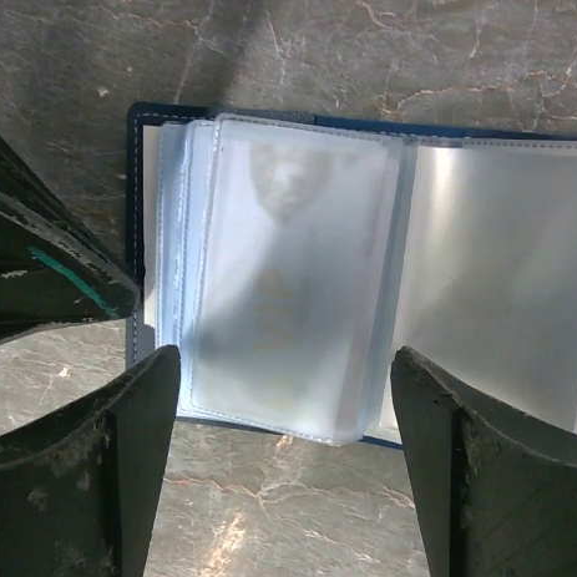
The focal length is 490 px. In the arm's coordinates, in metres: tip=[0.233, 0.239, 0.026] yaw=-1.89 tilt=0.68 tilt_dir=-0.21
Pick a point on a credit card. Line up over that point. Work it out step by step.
Credit card: at (283, 294)
Where the gripper would land: (284, 355)
Error right in the picture: about 0.000 m
Error up in the picture: about 0.020 m
Picture right, in the arm's axes = (cos(yaw), sin(yaw)) = (cos(-1.89), sin(-1.89)) = (-0.314, -0.949)
Picture up, in the arm's axes = (-sin(yaw), cos(yaw)) = (0.949, -0.314)
Move = error right * picture right + error up * picture up = 0.000 * (-0.314, -0.949) + 0.020 * (0.949, -0.314) = (0.019, -0.006) m
Target = tip + move = (0.233, 0.239) + (0.019, -0.006) = (0.252, 0.233) m
Distance to move = sqrt(0.019^2 + (-0.006)^2) = 0.01992 m
Already lined up (within 0.02 m)? 0.01992 < 0.02, so yes
